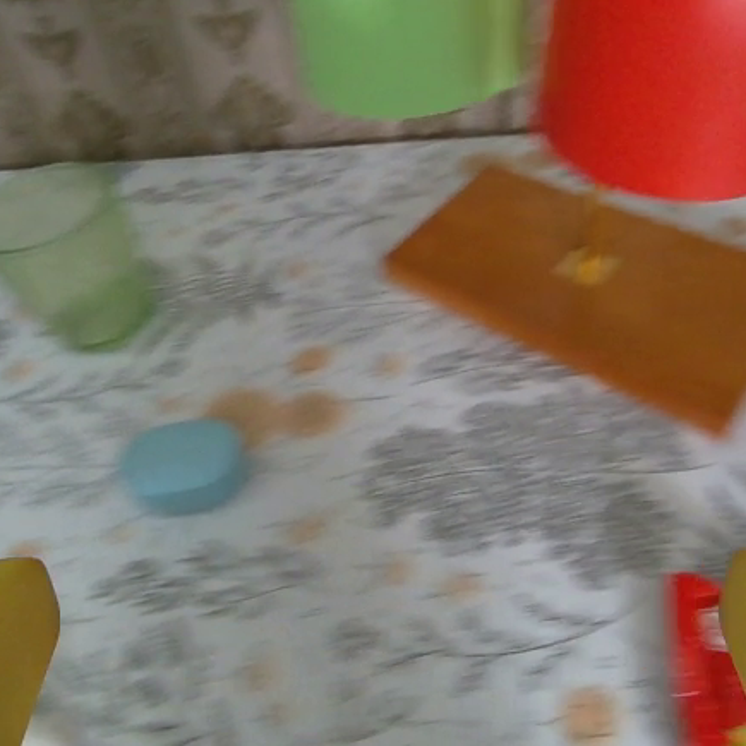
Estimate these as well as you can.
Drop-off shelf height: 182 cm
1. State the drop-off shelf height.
The drop-off shelf height is 182 cm.
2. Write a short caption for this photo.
Colorful household items rest on a floral-patterned cloth beneath a robot's gripper.
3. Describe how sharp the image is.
The image is soft and noticeably blurry.
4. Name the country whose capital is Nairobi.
Kenya
5. Give the depth of the green cup near (60, 252) relative to the camera. Measure in mm. Just the number.
344
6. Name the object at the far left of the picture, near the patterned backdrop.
A translucent green cup
